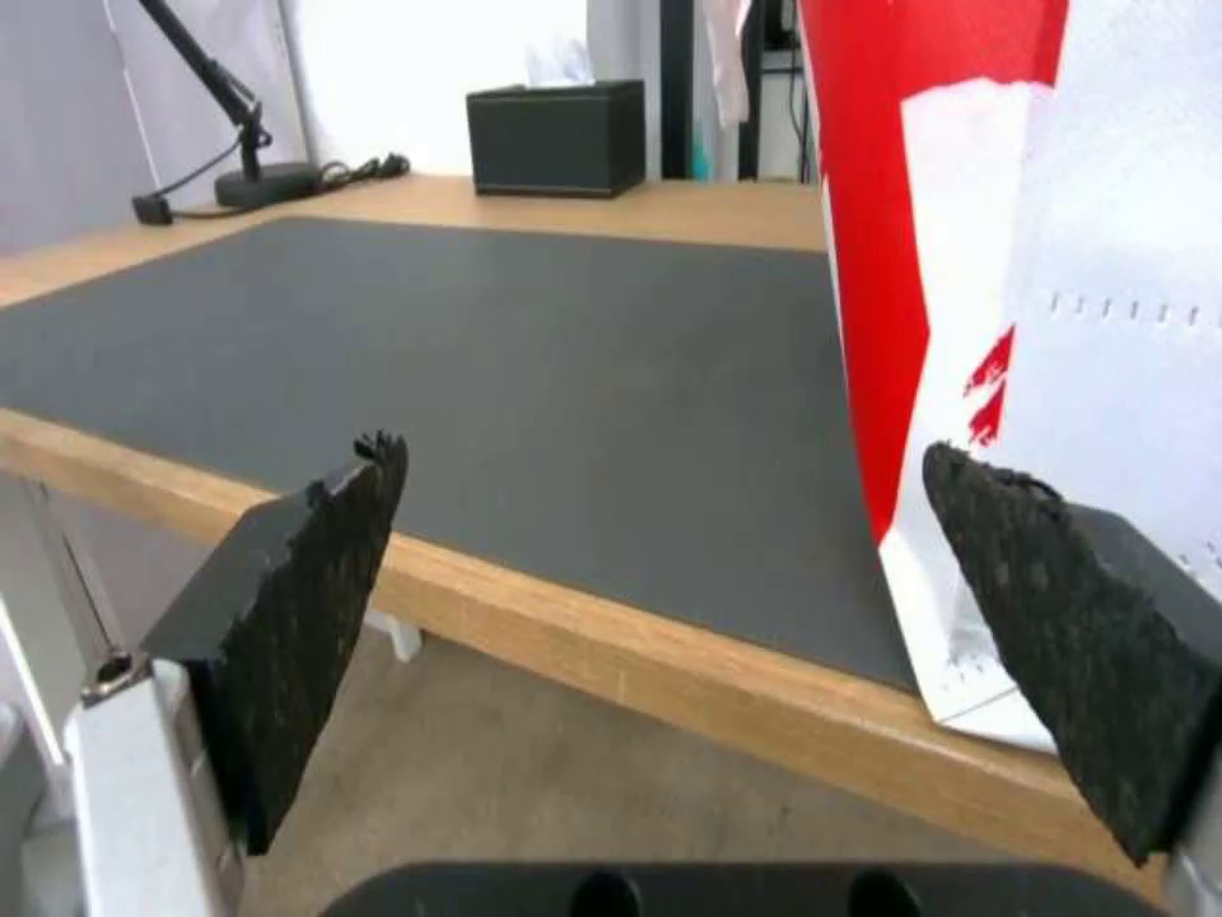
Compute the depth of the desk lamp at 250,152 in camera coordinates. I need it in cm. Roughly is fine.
89

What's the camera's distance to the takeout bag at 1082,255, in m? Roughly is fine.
0.16

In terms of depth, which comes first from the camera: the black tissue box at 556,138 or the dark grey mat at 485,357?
dark grey mat

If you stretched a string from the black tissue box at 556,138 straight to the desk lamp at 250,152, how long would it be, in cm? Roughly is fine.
48

